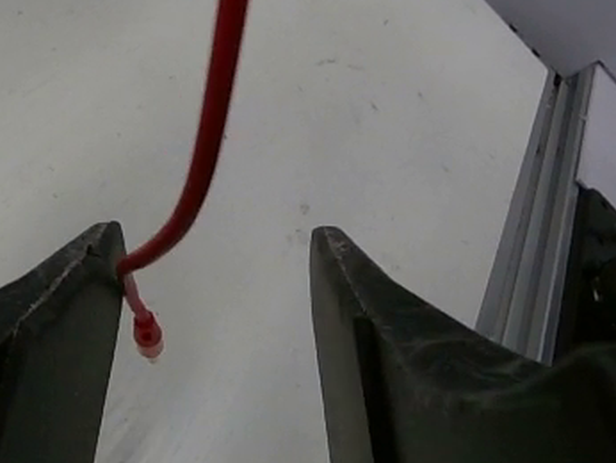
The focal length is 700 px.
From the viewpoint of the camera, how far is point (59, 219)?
0.770 ft

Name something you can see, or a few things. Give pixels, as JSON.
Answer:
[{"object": "thin red cable", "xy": [228, 31]}]

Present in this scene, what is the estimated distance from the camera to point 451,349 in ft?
0.278

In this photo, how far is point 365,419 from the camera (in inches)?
3.34

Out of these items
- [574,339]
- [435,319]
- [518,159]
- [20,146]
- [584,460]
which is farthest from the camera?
[518,159]

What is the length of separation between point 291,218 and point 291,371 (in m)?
0.069

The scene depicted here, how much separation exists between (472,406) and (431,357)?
0.034 m

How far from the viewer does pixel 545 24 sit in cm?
62.7

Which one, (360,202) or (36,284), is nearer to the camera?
(36,284)

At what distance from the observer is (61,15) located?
0.894ft

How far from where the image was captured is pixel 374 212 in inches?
13.74

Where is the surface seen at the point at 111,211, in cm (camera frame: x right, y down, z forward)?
(-7.2, -0.7, 25.0)

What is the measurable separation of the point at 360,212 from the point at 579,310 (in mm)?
164

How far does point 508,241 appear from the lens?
0.425 metres

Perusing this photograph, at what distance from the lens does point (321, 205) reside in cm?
32.6

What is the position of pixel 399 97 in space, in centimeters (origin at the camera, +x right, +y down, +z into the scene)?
(5.3, -7.9, 41.2)

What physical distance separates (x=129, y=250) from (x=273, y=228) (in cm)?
7.2

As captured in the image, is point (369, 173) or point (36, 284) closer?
point (36, 284)
